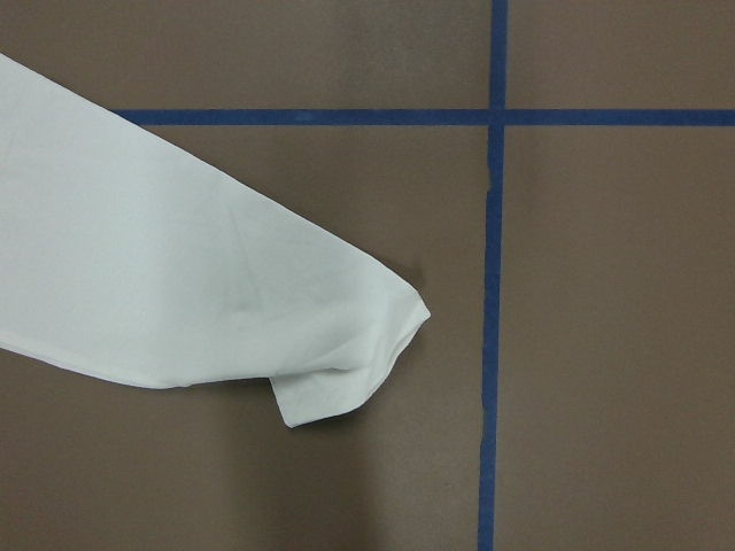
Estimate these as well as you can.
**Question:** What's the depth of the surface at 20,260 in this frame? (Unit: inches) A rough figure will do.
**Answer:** Depth: 14 inches.

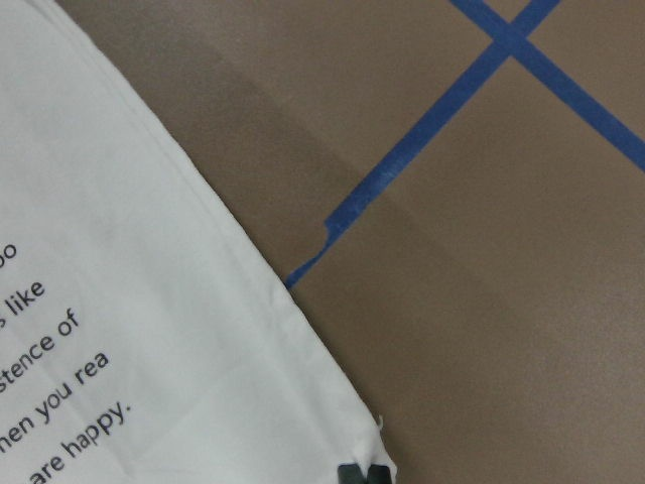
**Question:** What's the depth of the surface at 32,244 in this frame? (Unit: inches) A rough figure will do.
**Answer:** Depth: 8 inches.

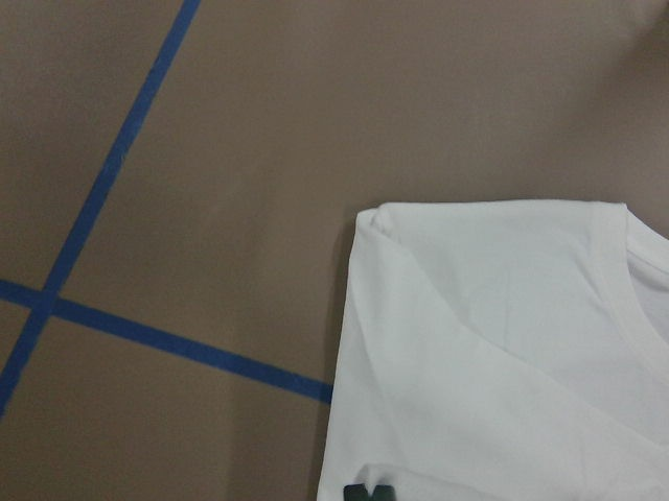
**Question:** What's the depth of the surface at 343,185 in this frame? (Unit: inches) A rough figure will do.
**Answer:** Depth: 12 inches.

